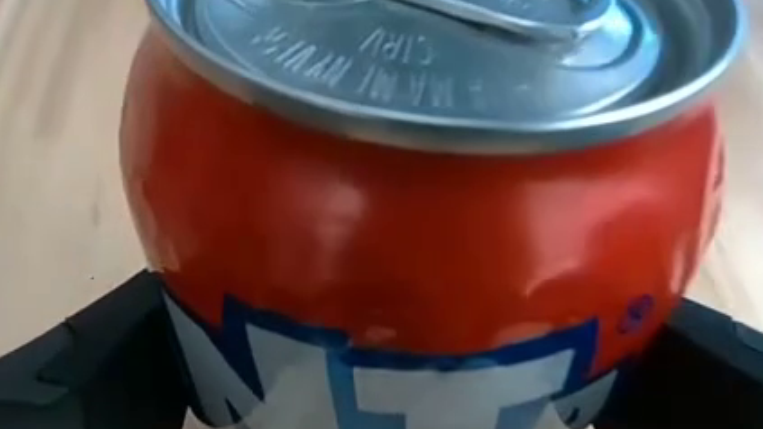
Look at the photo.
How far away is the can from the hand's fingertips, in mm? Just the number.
61
